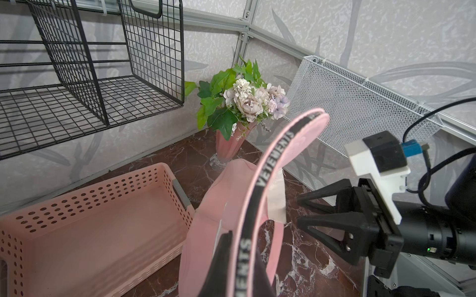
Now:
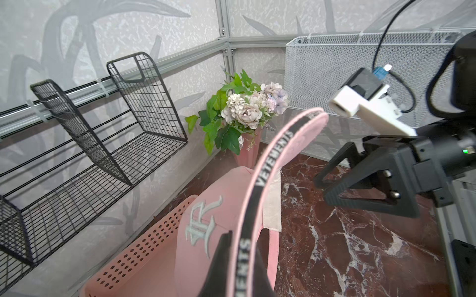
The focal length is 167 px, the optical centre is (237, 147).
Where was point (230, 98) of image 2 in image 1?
[239, 82]
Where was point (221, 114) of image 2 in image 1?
[223, 94]
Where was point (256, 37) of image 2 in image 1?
[276, 36]
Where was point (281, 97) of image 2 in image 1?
[282, 103]
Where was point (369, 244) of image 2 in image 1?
[309, 260]
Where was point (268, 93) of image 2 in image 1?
[272, 94]
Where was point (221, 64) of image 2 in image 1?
[233, 46]
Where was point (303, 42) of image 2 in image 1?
[317, 63]
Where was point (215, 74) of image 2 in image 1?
[224, 53]
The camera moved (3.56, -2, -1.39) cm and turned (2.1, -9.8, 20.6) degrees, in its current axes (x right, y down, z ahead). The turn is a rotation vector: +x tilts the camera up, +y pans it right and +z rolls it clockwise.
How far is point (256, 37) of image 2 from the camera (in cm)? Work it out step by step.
In image 1: (276, 36)
Lens distortion: small, but non-square pixels can throw off triangulation
Estimated depth ≈ 59.1 cm
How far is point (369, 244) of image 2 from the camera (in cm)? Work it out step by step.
In image 1: (309, 260)
Lens distortion: small, but non-square pixels can throw off triangulation
Estimated depth ≈ 41.7 cm
